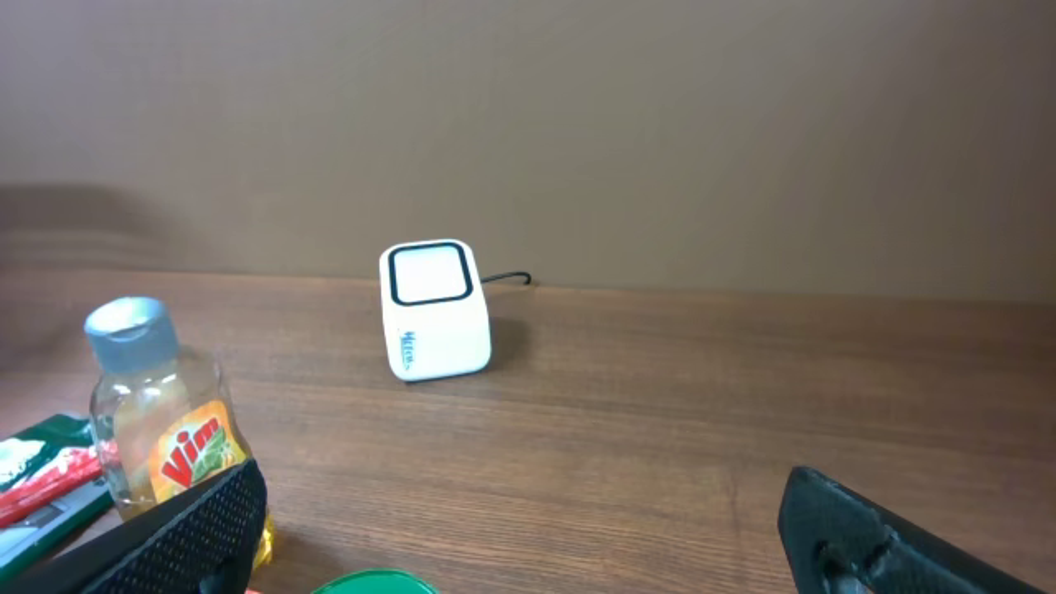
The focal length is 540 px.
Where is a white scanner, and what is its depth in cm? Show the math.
Location: (434, 307)
Edges: (383, 315), (483, 303)
Span in pixels = sqrt((483 - 383)^2 + (315 - 303)^2) = 101 px
True span: about 8.7 cm
Depth = focal length * true span / span in pixels = 540 * 8.7 / 101 = 46.5 cm
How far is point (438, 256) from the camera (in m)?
0.52
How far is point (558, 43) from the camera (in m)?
0.54
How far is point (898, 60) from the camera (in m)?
0.49
